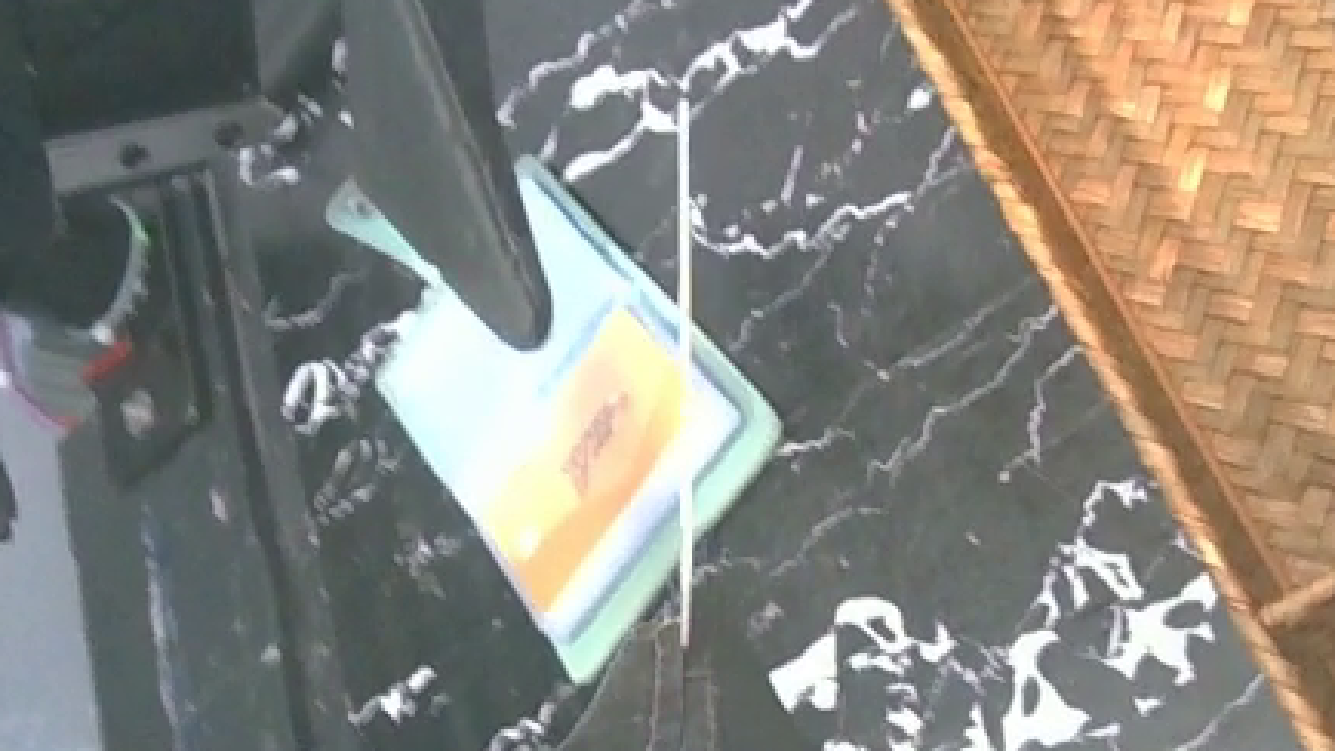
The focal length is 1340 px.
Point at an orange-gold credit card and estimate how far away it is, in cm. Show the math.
Position in the image: (545, 518)
Edge pixels: (511, 563), (664, 346)
Size in the image = √((664 − 511)² + (563 − 346)²) = 266 px
Actual size ≈ 8.5 cm
Depth = focal length × actual size / size in the image = 1340 × 8.5 / 266 = 42.8 cm
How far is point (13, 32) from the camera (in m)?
0.230
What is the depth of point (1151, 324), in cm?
32.4
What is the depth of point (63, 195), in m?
0.255
